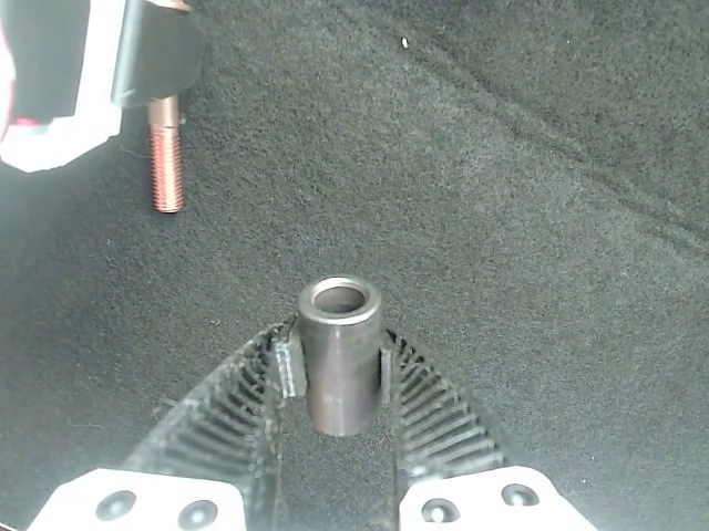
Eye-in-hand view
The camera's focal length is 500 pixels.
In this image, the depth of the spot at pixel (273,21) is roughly 17 cm.
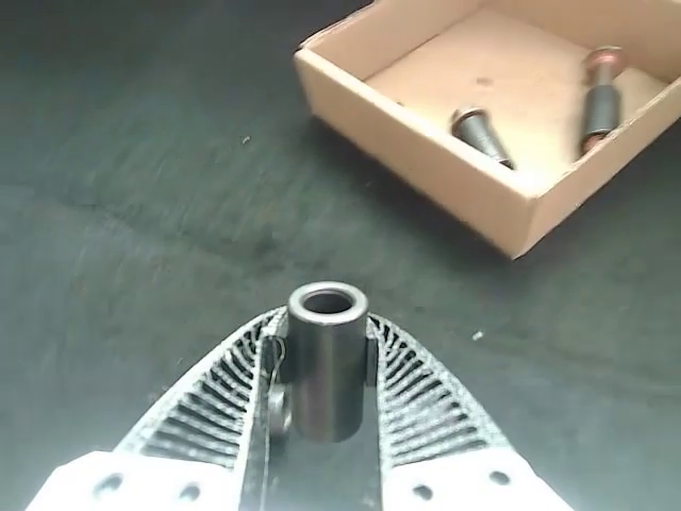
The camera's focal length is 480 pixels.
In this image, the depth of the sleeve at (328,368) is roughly 12 cm.
